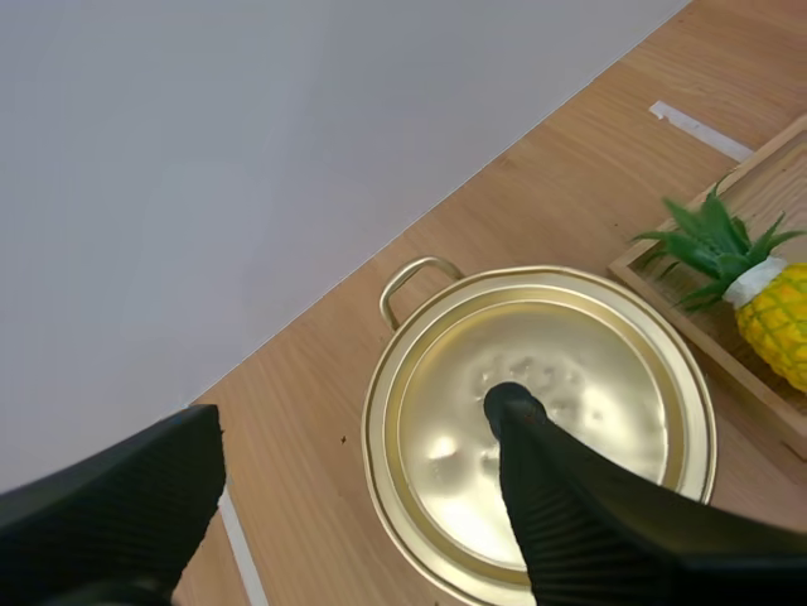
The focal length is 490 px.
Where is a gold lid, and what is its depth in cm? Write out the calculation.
Pixel: (592, 379)
Edge pixels: (377, 511), (677, 335)
Apparent size = sqrt((677 - 377)^2 + (511 - 335)^2) = 348 px
True size ≈ 17.1 cm
Distance from the camera = focal length * true size / apparent size = 490 * 17.1 / 348 = 24.1 cm
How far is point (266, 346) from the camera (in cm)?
41.7
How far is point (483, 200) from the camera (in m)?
0.401
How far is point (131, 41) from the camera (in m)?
0.220
